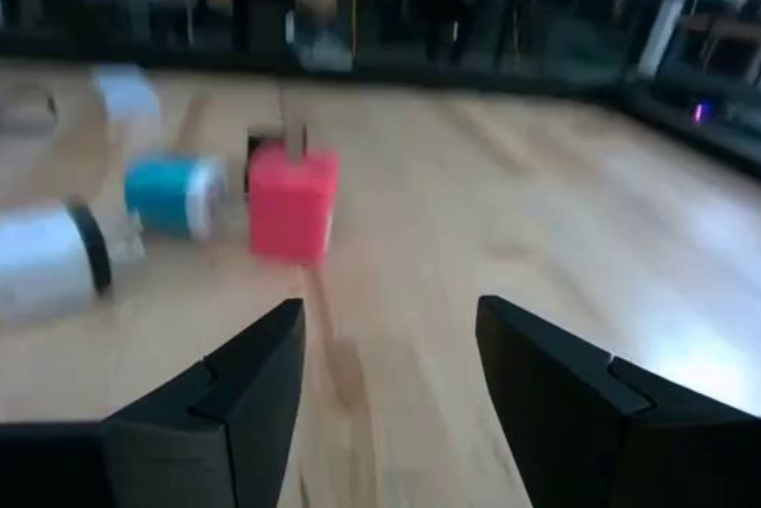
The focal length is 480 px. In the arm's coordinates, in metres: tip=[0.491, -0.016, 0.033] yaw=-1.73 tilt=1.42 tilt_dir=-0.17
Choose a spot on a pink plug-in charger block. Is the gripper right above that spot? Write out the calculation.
Pink plug-in charger block: at (292, 186)
Going straight down, the gripper lands at: (384, 454)
Offset right in the image ≈ -0.035 m
Offset up in the image ≈ 0.081 m
Image right, in the arm's axes = (cos(yaw), sin(yaw)) = (cos(-1.73), sin(-1.73)) = (-0.159, -0.987)
Image up, in the arm's axes = (-sin(yaw), cos(yaw)) = (0.987, -0.159)
Move = offset right · image right + offset up · image up = -0.035 · (-0.159, -0.987) + 0.081 · (0.987, -0.159) = (0.086, 0.022) m
Goal = tip + move = (0.491, -0.016) + (0.086, 0.022) = (0.577, 0.006) m
Length of the move = √(0.086² + 0.022²) = 0.089 m
Lined up (within 0.02 m)? 0.089 ≥ 0.02, so no
